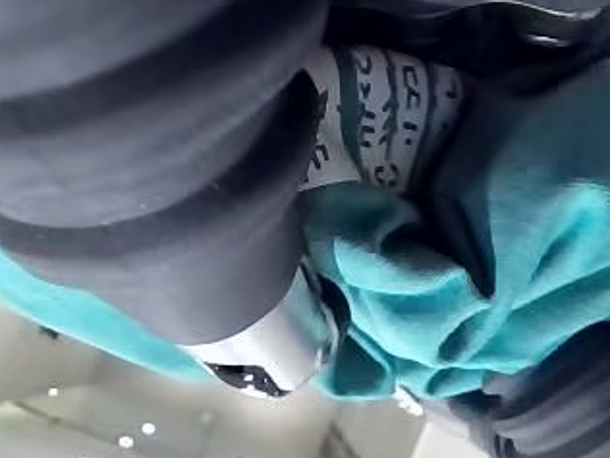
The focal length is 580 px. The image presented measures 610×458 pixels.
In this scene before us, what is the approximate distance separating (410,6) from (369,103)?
2.3 cm

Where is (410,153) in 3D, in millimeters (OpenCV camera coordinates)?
(20, -14, 113)

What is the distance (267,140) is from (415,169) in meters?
0.05

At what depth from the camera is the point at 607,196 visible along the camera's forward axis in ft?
0.32

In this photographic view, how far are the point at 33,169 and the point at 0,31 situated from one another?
0.01m

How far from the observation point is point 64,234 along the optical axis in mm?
67

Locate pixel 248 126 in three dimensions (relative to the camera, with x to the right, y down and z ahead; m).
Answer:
(-0.007, -0.012, 0.070)

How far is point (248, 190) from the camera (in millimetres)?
70

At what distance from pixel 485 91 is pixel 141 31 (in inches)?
3.07

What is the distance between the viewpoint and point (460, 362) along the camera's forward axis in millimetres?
106

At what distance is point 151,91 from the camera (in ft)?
0.17

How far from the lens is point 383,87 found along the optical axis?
10.7 cm

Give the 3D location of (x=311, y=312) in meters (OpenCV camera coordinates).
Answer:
(0.001, 0.014, 0.098)

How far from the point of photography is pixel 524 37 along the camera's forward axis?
115 mm

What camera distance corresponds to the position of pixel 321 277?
10.4 cm

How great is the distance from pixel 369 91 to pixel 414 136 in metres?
0.01

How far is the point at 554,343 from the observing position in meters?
0.11

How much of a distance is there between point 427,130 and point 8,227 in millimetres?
72
